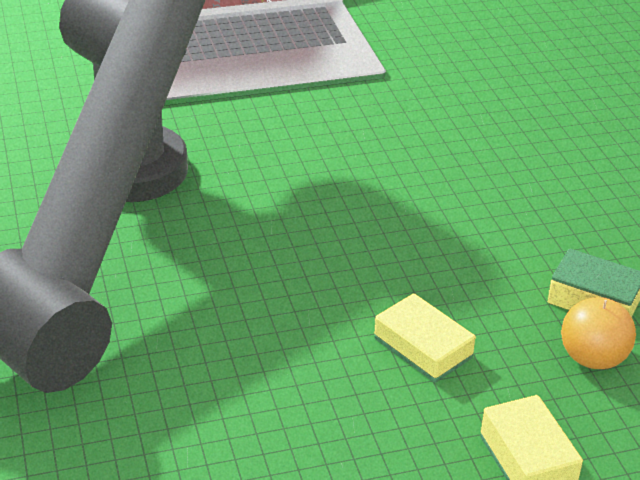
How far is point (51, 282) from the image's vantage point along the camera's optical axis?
4.000ft

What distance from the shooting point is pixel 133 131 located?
1.324 m

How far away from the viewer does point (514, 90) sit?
177.5 centimetres

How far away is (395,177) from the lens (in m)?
1.600

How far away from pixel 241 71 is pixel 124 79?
447 millimetres

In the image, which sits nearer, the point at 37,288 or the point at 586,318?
the point at 37,288

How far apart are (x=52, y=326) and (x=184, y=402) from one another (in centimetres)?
16.7

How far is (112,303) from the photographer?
1395 millimetres

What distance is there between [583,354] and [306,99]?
606mm

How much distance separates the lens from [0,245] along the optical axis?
1.469m

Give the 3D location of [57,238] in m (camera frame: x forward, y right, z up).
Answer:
(1.249, -0.257, 0.001)

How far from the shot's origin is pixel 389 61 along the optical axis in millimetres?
1827

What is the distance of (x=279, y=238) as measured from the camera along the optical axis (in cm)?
149.5

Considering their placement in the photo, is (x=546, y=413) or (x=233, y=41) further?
(x=233, y=41)

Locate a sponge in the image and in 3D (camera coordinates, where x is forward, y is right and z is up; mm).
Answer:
(593, 281), at (1388, 297, -45)

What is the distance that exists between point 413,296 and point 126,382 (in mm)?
317

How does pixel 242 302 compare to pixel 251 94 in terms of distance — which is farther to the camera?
pixel 251 94

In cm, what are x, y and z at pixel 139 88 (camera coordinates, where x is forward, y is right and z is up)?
(134.0, -18.9, 15.9)
